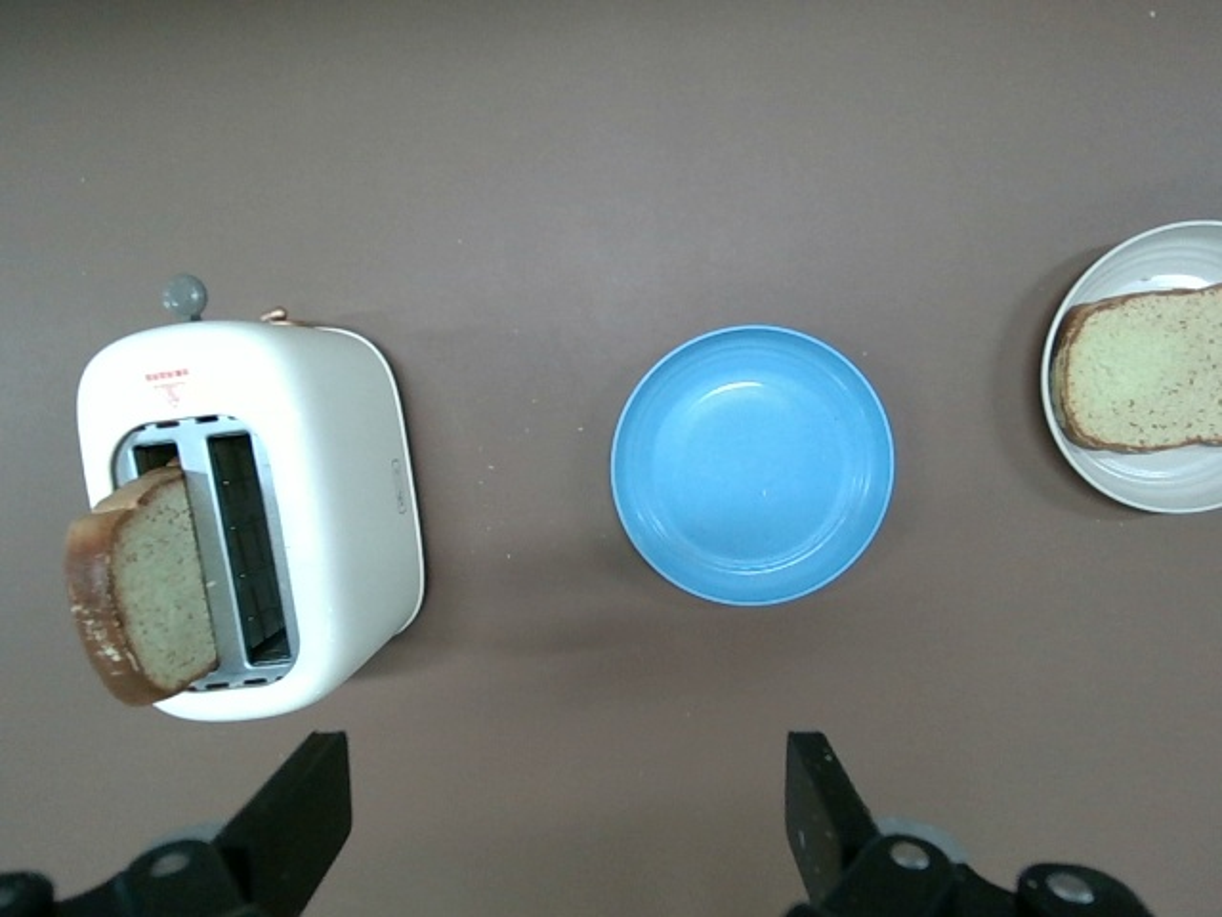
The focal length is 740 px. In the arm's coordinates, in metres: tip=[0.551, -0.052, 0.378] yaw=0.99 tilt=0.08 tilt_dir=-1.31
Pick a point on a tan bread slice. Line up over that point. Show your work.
Tan bread slice: pixel (134, 568)
Going straight down, the gripper lands at: (629, 478)
Offset right in the picture ≈ -0.227 m
Offset up in the picture ≈ -0.008 m
Picture right, in the arm's axes = (cos(yaw), sin(yaw)) = (cos(0.99), sin(0.99)) = (0.549, 0.836)
Picture up, in the arm's axes = (-sin(yaw), cos(yaw)) = (-0.836, 0.549)
Move = offset right × picture right + offset up × picture up = -0.227 × (0.549, 0.836) + (-0.008) × (-0.836, 0.549) = (-0.118, -0.194) m
Target = tip + move = (0.551, -0.052) + (-0.118, -0.194) = (0.433, -0.246) m
Length of the move = √((-0.118)² + (-0.194)²) = 0.227 m
Already lined up (within 0.02 m)? 0.227 ≥ 0.02, so no
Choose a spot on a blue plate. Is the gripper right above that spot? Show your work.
Blue plate: pixel (753, 453)
Going straight down, the gripper lands at: (629, 478)
Offset right in the picture ≈ 0.089 m
Offset up in the picture ≈ 0.015 m
Picture right, in the arm's axes = (cos(yaw), sin(yaw)) = (cos(0.99), sin(0.99)) = (0.549, 0.836)
Picture up, in the arm's axes = (-sin(yaw), cos(yaw)) = (-0.836, 0.549)
Move = offset right × picture right + offset up × picture up = 0.089 × (0.549, 0.836) + 0.015 × (-0.836, 0.549) = (0.036, 0.083) m
Target = tip + move = (0.551, -0.052) + (0.036, 0.083) = (0.587, 0.031) m
Length of the move = √(0.036² + 0.083²) = 0.090 m
Lined up (within 0.02 m)? 0.090 ≥ 0.02, so no
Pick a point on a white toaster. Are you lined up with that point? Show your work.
White toaster: pixel (277, 415)
Going straight down, the gripper lands at: (629, 478)
Offset right in the picture ≈ -0.181 m
Offset up in the picture ≈ 0.059 m
Picture right, in the arm's axes = (cos(yaw), sin(yaw)) = (cos(0.99), sin(0.99)) = (0.549, 0.836)
Picture up, in the arm's axes = (-sin(yaw), cos(yaw)) = (-0.836, 0.549)
Move = offset right × picture right + offset up × picture up = -0.181 × (0.549, 0.836) + 0.059 × (-0.836, 0.549) = (-0.149, -0.119) m
Target = tip + move = (0.551, -0.052) + (-0.149, -0.119) = (0.402, -0.171) m
Length of the move = √((-0.149)² + (-0.119)²) = 0.191 m
Lined up (within 0.02 m)? 0.191 ≥ 0.02, so no
